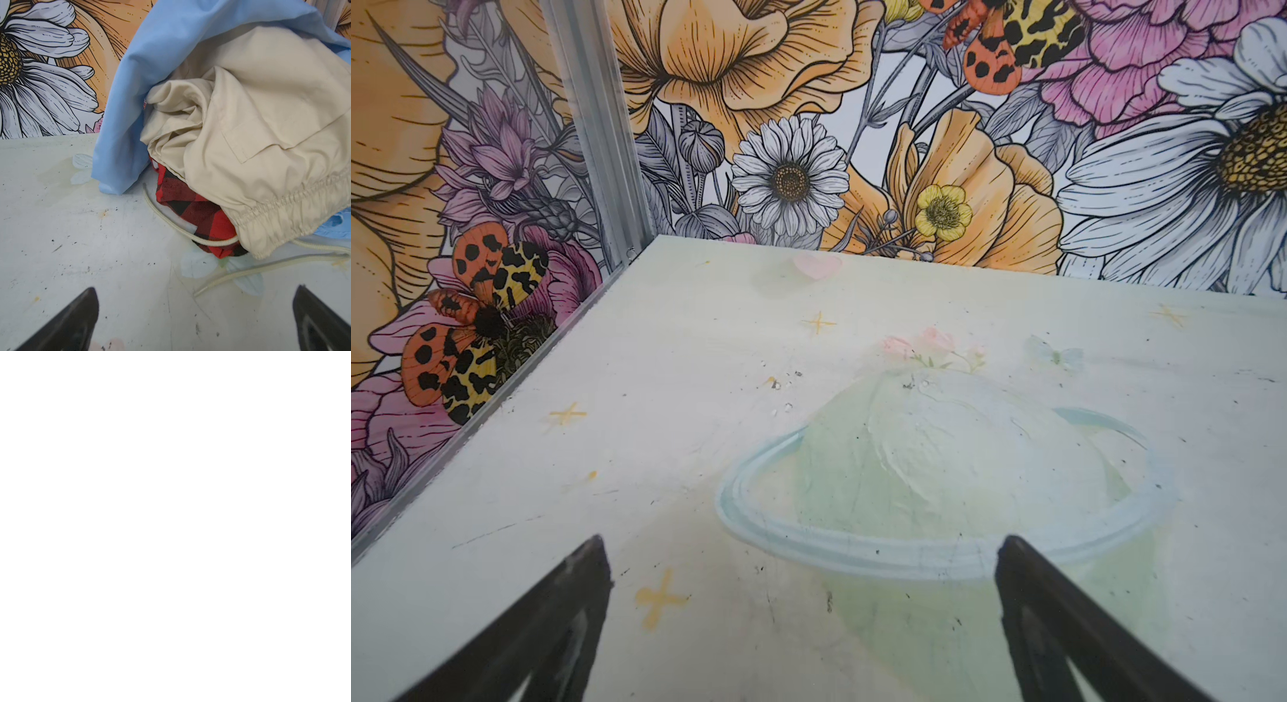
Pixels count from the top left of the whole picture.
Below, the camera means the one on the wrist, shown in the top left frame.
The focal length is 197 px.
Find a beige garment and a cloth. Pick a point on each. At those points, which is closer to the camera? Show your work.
Beige garment: at (270, 136), depth ≈ 17.0 cm
Cloth: at (193, 208), depth ≈ 22.5 cm
Depths: 17.0 < 22.5
Closer to the camera: beige garment
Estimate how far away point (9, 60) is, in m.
0.34
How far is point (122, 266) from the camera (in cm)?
20.6
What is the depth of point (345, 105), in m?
0.16
